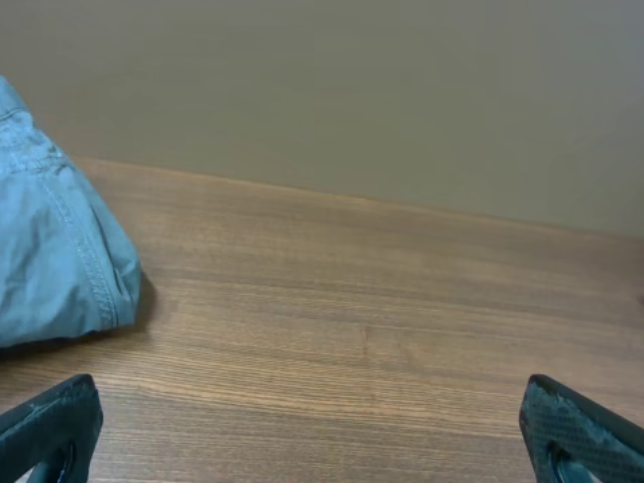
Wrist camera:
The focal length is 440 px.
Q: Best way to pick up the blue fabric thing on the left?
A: Pinch a fold or edge, then lift slowly.
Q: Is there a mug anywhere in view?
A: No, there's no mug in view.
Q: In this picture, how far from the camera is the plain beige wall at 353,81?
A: 21.2 inches
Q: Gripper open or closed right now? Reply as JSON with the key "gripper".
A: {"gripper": "open"}
